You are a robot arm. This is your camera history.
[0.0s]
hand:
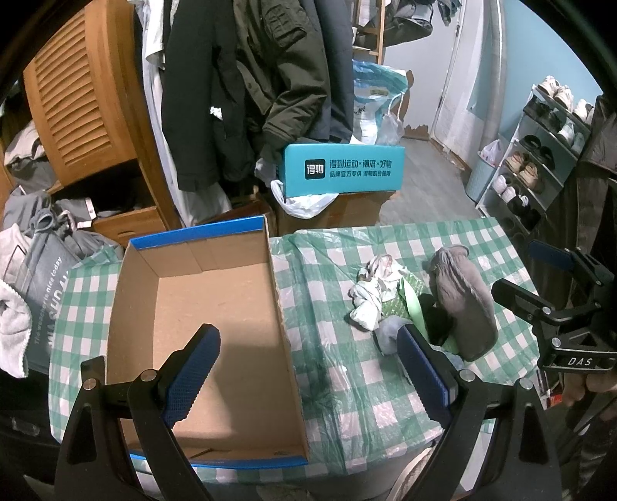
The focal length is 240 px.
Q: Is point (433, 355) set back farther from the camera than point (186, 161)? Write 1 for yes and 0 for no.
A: 0
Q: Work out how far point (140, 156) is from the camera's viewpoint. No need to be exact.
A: 21 in.
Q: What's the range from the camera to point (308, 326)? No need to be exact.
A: 13 in.
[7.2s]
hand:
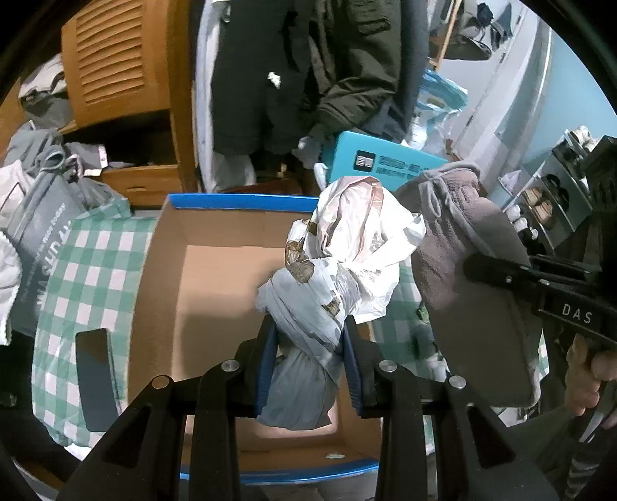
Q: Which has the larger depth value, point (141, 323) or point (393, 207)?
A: Point (141, 323).
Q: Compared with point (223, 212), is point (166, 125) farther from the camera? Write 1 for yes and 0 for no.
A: 1
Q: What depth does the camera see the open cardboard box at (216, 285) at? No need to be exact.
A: 13 in.
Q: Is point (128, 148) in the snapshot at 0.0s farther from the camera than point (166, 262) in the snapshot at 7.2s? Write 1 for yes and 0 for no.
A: 1
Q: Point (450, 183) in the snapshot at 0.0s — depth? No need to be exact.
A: 51 in.
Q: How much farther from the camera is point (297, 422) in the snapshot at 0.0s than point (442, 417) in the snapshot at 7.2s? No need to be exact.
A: 8 in.
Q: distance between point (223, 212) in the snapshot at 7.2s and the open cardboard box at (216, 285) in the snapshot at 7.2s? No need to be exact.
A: 4 in.
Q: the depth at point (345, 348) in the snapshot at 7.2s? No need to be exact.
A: 4 in.
